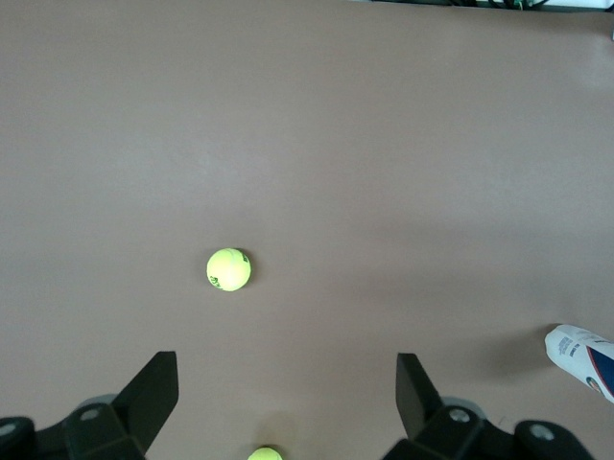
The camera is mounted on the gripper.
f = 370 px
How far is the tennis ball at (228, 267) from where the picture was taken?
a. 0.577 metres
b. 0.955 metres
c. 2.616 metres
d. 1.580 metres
a
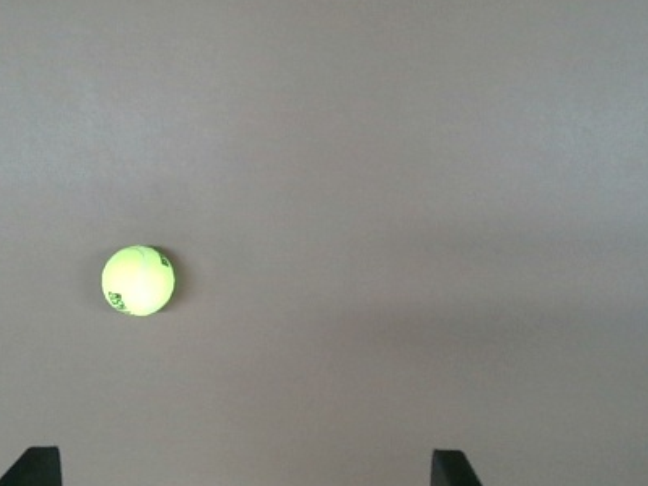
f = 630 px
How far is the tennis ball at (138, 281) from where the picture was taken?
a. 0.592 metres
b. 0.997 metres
a
